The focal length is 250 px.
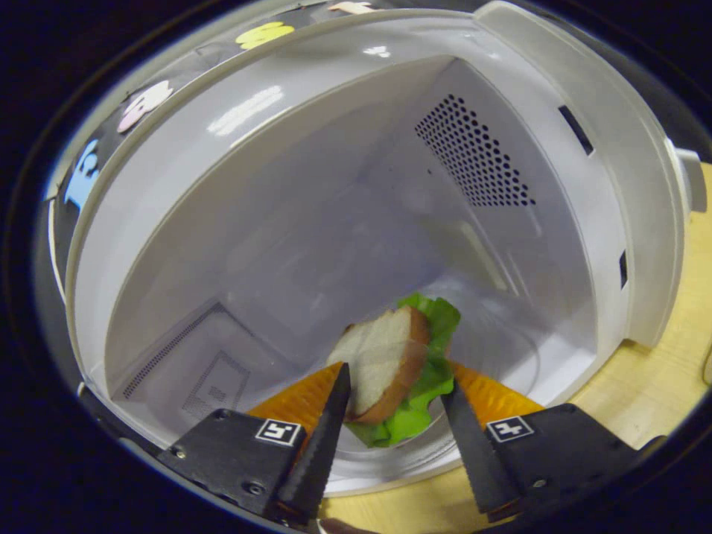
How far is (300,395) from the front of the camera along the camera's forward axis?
9.5 centimetres

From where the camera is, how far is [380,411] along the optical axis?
9.9cm

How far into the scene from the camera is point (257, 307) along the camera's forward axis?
0.302 meters

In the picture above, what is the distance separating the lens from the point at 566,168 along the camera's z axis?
0.060 metres

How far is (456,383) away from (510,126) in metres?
0.131

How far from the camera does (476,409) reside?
69 millimetres

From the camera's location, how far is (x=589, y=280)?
74 mm

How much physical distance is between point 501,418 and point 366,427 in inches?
2.78

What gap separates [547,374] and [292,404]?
145mm

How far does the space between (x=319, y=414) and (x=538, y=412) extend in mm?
84

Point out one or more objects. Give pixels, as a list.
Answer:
- sandwich [392,363]
- perforated vent [474,151]
- glass turntable [500,348]

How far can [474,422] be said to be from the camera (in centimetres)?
6.3

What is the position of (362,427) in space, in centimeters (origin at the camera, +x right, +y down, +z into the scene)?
(0.0, 9.5, 9.9)

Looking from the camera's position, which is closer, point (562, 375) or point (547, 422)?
point (547, 422)

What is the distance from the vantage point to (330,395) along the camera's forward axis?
9.8cm

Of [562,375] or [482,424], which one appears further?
[562,375]

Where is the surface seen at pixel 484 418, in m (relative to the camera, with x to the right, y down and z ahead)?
(0.045, 0.064, 0.061)
